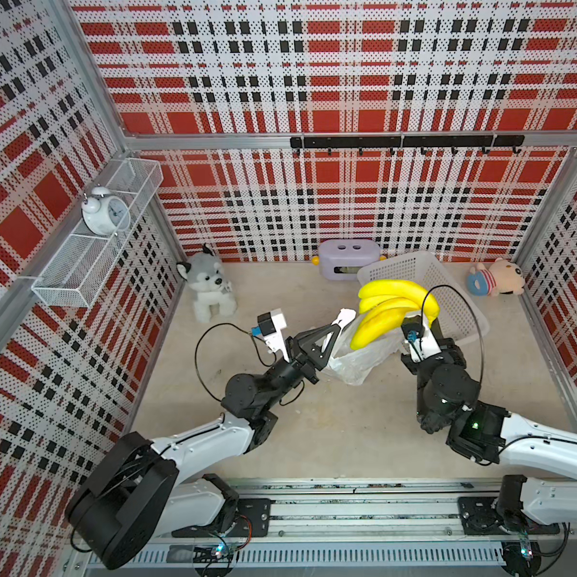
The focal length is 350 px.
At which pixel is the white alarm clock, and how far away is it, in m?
(105, 214), 0.707 m
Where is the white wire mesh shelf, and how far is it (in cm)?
(77, 271), 70.7 cm
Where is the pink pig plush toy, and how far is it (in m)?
(503, 277), 1.105 m
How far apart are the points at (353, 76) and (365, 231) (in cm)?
49.0
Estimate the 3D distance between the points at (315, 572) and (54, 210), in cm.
89.9
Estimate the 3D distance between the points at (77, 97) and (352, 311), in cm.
77.1
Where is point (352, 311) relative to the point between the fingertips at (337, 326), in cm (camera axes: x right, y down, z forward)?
2.7, -2.7, -0.9
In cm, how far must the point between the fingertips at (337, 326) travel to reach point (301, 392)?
15.1
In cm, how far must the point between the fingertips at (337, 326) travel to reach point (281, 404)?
19.7
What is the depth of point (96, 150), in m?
0.835
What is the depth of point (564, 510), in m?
0.565
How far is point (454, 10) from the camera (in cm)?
72.2
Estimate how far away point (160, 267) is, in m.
1.132
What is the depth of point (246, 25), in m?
0.735
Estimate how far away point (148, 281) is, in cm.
105.8
